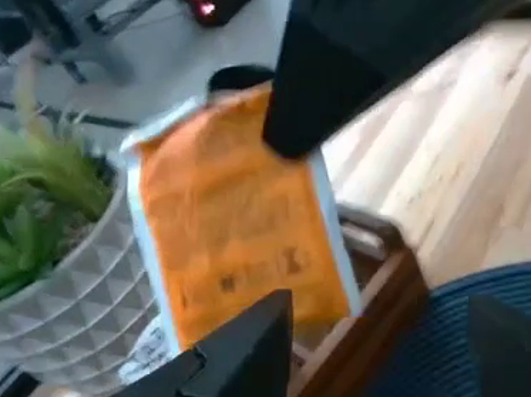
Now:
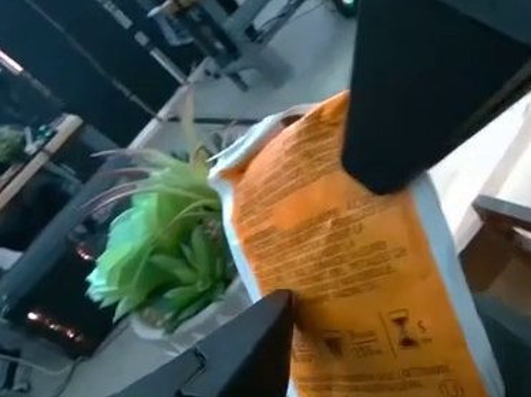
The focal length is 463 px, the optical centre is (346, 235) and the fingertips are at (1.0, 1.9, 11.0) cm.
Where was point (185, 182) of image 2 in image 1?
[13, 153]
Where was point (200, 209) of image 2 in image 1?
[24, 183]
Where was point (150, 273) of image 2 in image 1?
out of view
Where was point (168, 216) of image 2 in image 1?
out of view
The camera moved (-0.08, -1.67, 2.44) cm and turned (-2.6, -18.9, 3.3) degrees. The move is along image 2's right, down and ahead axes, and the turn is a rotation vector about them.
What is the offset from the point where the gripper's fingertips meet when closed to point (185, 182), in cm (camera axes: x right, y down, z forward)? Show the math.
In image 1: (13, 153)
Lens distortion: small
Without the rotation = (13, 153) rotated by (2.6, 18.9, -3.3) degrees = (201, 158)
Parallax in y = 158 - 182 = -24 px
Pixels from centre = 158 - 235 = -77 px
Depth = (focal length × move down - pixels from centre × move ahead) / parallax = (463 × (-1.67) - (-77) × 2.44) / (-24) = (-773.21 - (-187.88)) / (-24) = -585.33 / (-24) = 24.4 cm
Right of the camera = (x - centre x) × depth / focal length = (185 - 346) × 24.4 / 463 = -8.5 cm
Down from the camera = (y - centre y) × depth / focal length = (182 - 235) × 24.4 / 463 = -2.8 cm
From the fingertips = (right, down, depth) - fingertips = (-8.5, -2.8, 24.4) - (1.0, 1.9, 11.0) = (-9.5, -4.7, 13.4) cm
Between the fingers? no
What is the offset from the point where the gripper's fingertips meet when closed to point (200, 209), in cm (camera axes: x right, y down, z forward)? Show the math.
In image 1: (24, 183)
Lens distortion: small
Without the rotation = (24, 183) rotated by (2.6, 18.9, -3.3) degrees = (210, 183)
Parallax in y = 183 - 209 = -26 px
Pixels from centre = 183 - 235 = -52 px
Depth = (focal length × move down - pixels from centre × move ahead) / parallax = (463 × (-1.67) - (-52) × 2.44) / (-26) = (-773.21 - (-126.88)) / (-26) = -646.33 / (-26) = 24.9 cm
Right of the camera = (x - centre x) × depth / focal length = (200 - 346) × 24.9 / 463 = -7.9 cm
Down from the camera = (y - centre y) × depth / focal length = (209 - 235) × 24.9 / 463 = -1.4 cm
From the fingertips = (right, down, depth) - fingertips = (-7.9, -1.4, 24.9) - (1.0, 1.9, 11.0) = (-8.9, -3.3, 13.9) cm
Between the fingers? no
